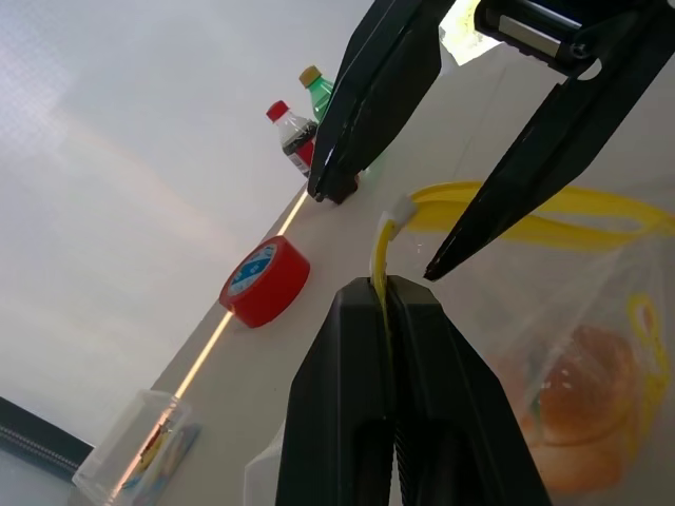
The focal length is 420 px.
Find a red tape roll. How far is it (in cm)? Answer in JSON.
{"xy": [270, 278], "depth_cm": 50.2}
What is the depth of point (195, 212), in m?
0.873
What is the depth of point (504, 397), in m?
0.063
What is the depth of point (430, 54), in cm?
11.0
